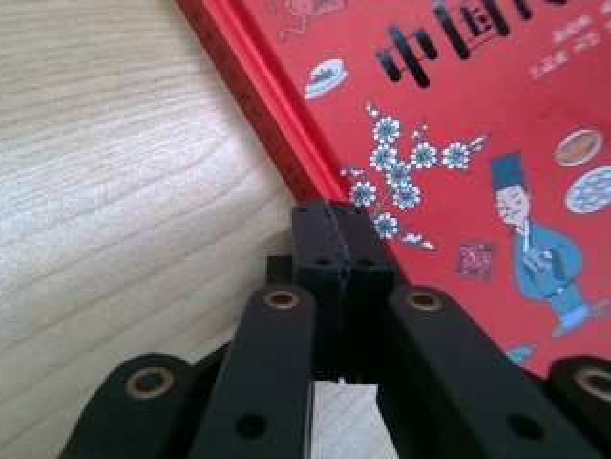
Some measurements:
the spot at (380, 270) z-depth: 74 mm.
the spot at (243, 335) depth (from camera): 61 mm.
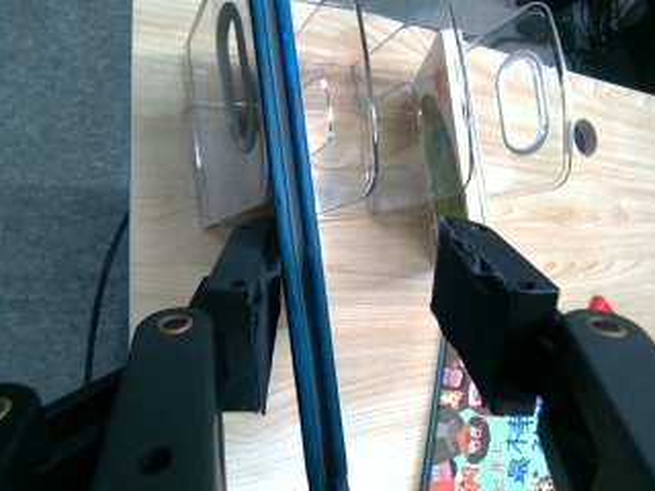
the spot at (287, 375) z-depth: 367 mm.
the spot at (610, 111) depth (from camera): 620 mm.
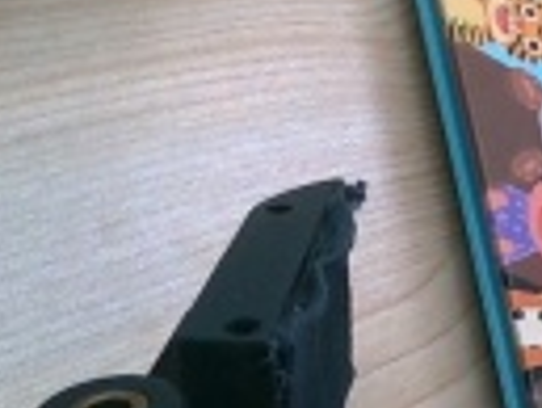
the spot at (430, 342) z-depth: 174 mm.
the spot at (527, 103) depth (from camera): 181 mm.
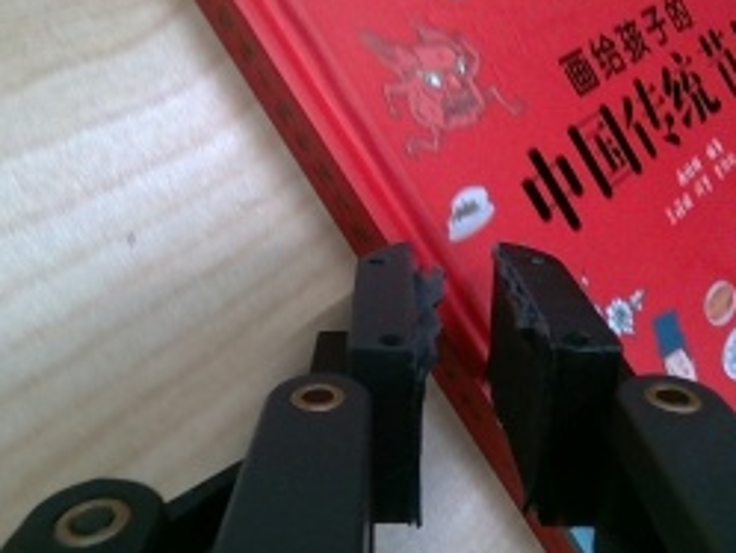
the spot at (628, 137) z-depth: 133 mm.
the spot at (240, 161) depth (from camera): 110 mm.
